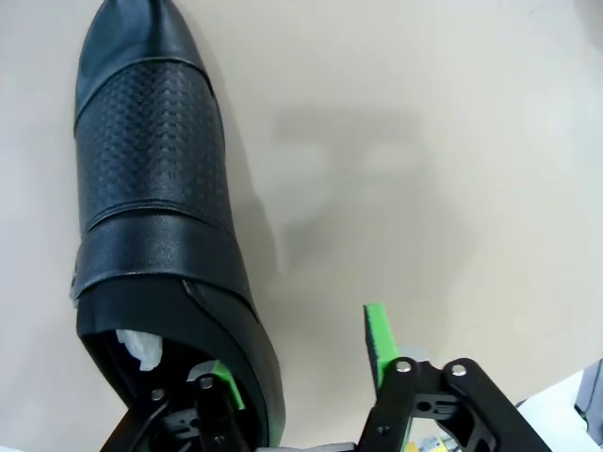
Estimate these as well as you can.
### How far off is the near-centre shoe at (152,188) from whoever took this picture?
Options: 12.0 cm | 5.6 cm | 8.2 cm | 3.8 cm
12.0 cm

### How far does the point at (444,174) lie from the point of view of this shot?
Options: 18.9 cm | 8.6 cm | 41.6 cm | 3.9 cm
18.9 cm

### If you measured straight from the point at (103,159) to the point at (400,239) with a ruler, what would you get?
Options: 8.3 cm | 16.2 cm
16.2 cm

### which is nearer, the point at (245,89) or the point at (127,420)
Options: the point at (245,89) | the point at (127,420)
the point at (127,420)

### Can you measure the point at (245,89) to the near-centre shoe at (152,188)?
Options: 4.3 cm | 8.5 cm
8.5 cm

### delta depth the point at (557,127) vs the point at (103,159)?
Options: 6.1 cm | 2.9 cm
6.1 cm

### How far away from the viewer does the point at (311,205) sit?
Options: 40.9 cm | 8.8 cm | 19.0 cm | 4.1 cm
19.0 cm

